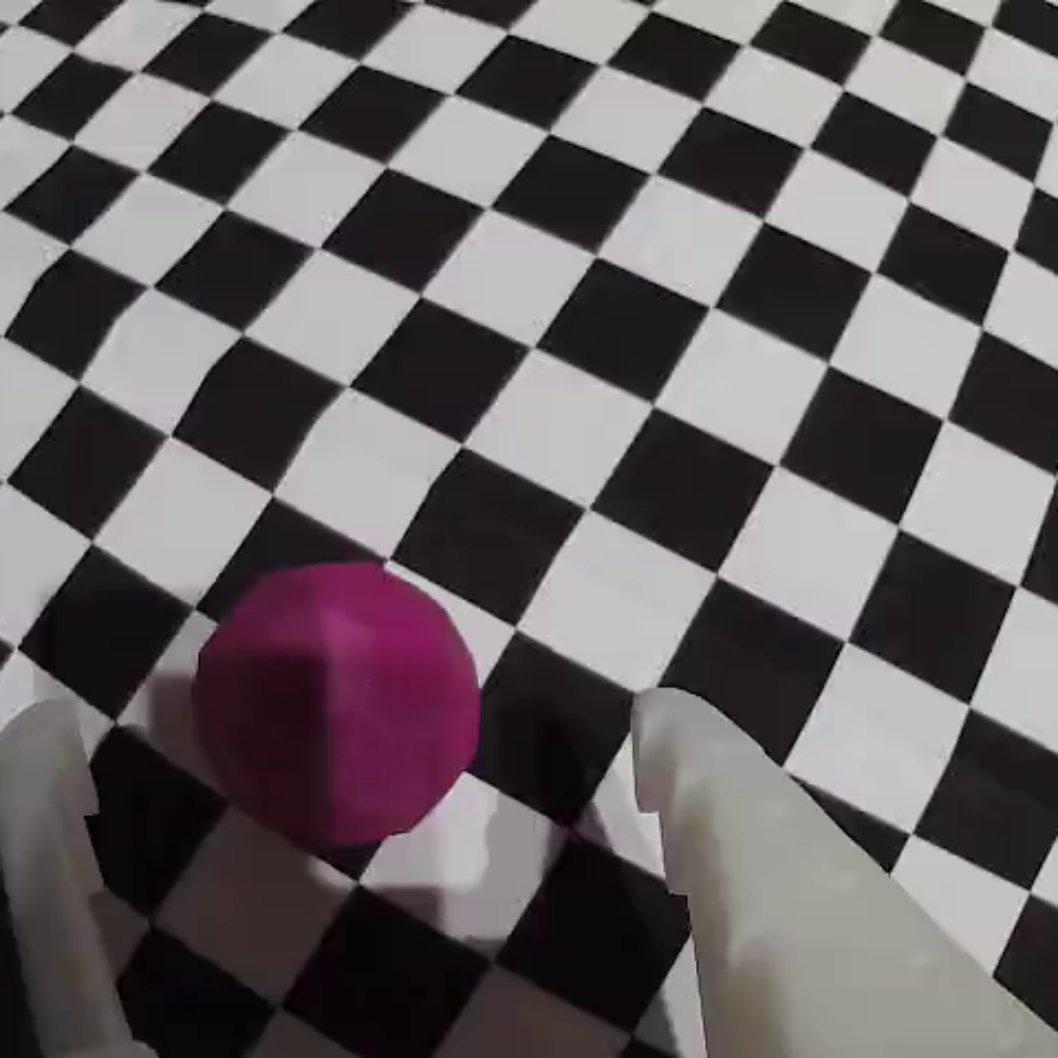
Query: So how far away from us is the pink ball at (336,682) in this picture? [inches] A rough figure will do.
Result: Around 5 in
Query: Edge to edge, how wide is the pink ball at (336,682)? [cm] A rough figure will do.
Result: Around 3 cm
